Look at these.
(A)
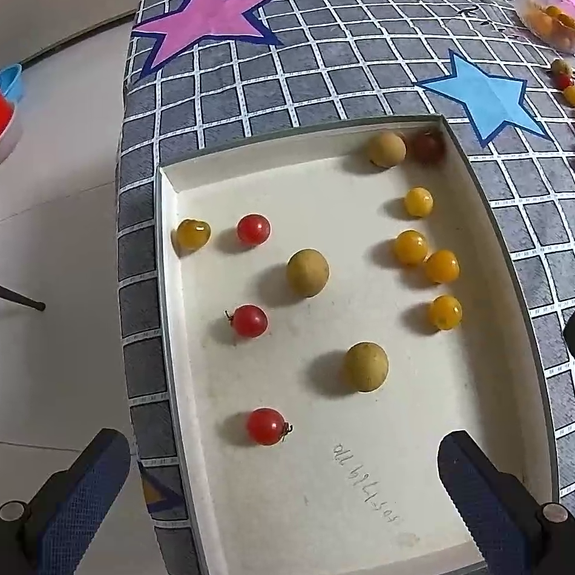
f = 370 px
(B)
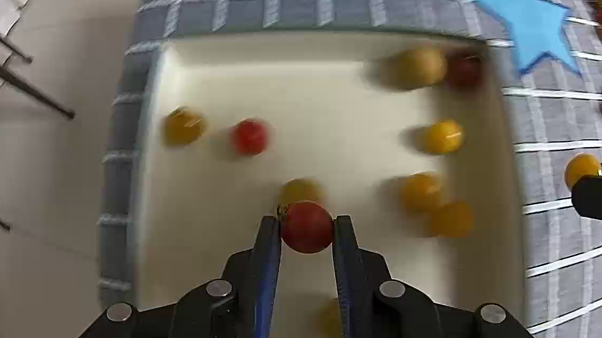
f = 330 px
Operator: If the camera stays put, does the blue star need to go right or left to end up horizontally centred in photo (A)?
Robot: Left.
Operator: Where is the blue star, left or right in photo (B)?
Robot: Right.
